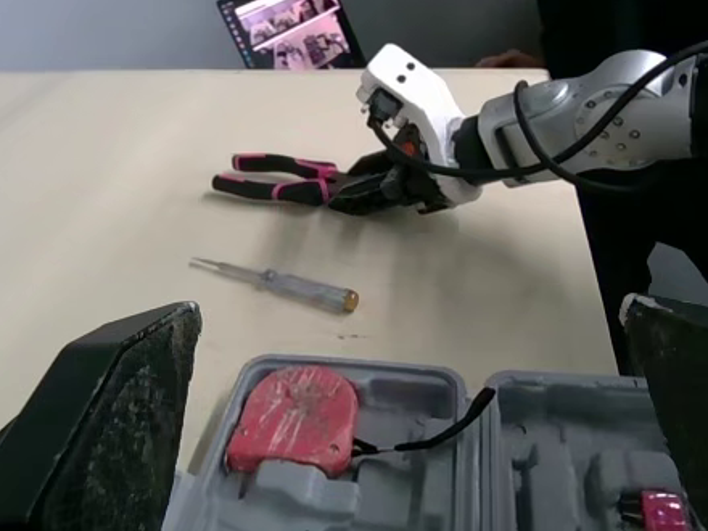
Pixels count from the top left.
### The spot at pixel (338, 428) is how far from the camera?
Approximately 30.4cm.

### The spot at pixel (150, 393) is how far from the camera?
Approximately 8.0cm.

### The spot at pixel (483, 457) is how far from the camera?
Approximately 28.1cm.

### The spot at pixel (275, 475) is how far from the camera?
Approximately 28.8cm.

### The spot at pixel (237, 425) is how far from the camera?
Approximately 31.3cm.

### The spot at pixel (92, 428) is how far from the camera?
Approximately 6.5cm.

